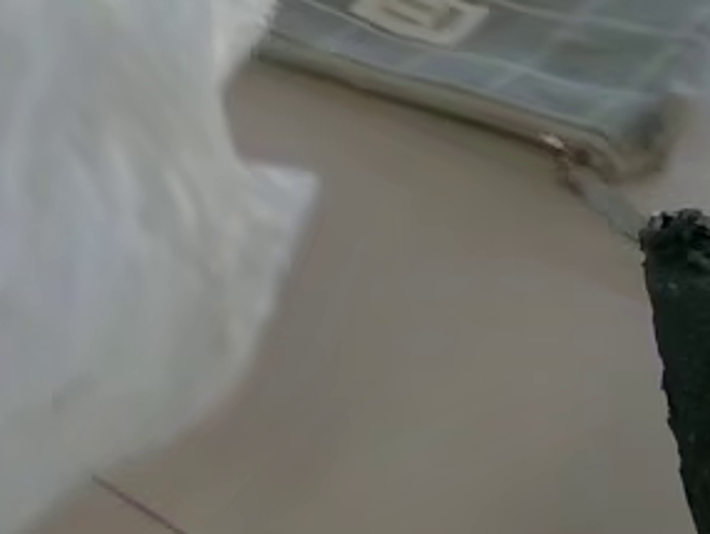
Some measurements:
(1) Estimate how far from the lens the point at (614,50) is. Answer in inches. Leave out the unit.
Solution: 13.1
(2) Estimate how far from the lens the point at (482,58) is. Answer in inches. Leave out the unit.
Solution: 13.6
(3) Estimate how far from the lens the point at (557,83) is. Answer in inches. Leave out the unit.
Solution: 12.8
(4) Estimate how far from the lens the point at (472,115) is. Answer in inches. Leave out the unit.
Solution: 13.2
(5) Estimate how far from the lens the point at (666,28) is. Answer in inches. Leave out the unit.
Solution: 13.4
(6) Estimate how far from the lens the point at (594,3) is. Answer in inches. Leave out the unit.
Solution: 14.3
